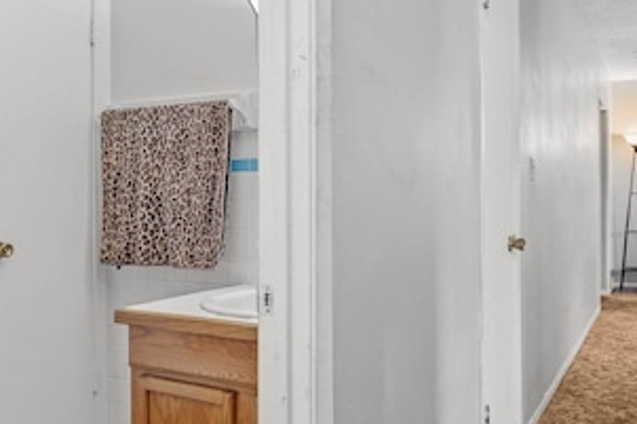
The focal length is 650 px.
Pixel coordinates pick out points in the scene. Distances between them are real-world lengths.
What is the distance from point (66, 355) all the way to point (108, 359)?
0.19 metres

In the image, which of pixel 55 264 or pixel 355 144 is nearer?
pixel 355 144

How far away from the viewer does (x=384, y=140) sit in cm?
152

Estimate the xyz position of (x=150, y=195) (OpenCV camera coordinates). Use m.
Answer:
(-0.65, -0.07, 2.71)

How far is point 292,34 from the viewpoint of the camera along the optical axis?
4.07 feet

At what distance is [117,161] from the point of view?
283 cm

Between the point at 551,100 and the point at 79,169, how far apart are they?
2458mm

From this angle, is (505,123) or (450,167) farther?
(505,123)

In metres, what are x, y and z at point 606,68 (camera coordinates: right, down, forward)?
(3.04, -1.52, 6.54)

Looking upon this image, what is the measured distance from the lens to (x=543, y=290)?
3244 millimetres

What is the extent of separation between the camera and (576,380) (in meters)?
3.81

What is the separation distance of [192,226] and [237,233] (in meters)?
0.17

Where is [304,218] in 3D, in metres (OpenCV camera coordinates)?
(-0.02, 0.01, 1.24)

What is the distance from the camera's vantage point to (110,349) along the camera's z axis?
2.98m

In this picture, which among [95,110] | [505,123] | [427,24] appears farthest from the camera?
[95,110]

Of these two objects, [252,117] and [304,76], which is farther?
[252,117]

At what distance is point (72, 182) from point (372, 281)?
1.84 meters

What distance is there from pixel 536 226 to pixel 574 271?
60.7 inches

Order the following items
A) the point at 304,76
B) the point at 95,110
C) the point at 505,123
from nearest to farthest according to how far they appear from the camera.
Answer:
the point at 304,76
the point at 505,123
the point at 95,110

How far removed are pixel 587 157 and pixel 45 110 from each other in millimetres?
4061

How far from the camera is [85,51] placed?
291cm

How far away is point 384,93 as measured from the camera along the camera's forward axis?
5.00 ft

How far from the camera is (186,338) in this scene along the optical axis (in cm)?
190
